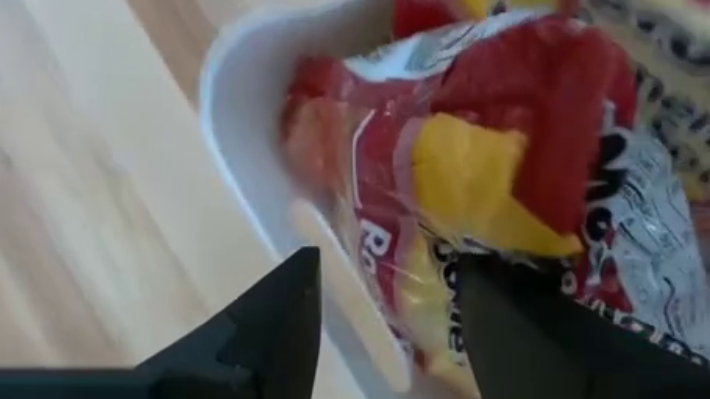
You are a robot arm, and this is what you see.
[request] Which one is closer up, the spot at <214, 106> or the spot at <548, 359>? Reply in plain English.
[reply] The spot at <548, 359> sits closer.
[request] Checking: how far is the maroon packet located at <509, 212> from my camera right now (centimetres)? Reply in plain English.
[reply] The camera is 7.9 cm from the maroon packet located at <509, 212>.
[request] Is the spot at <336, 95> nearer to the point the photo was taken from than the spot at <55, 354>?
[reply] Yes.
